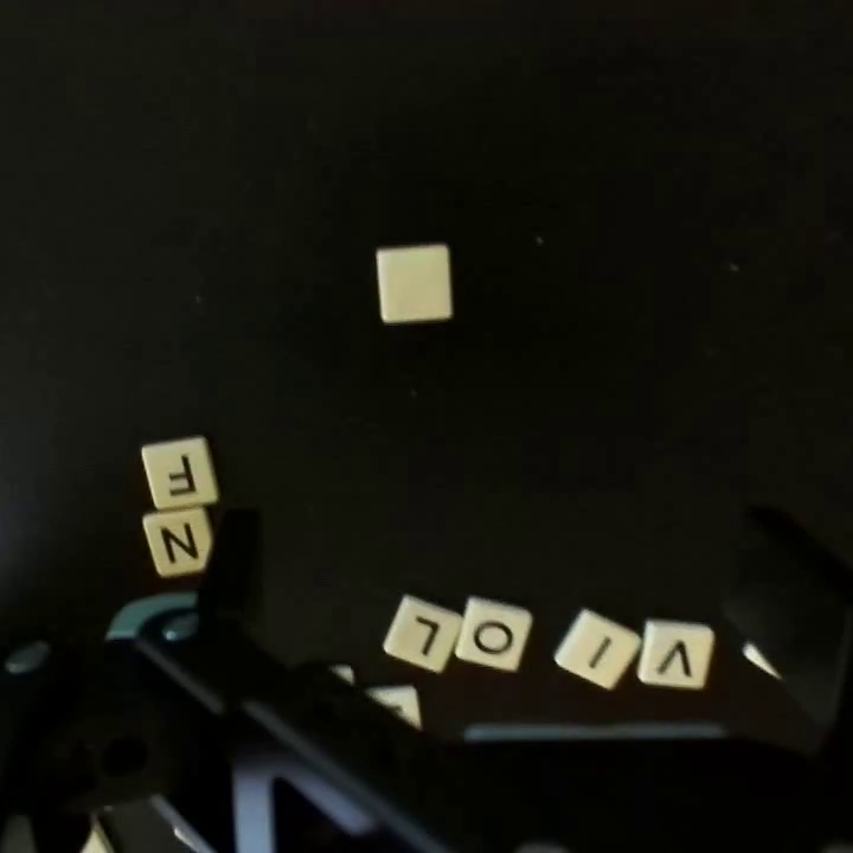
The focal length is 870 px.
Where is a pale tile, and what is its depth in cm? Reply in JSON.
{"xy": [175, 460], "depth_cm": 25.1}
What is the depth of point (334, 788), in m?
0.084
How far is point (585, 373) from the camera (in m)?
0.238
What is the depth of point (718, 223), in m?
0.225
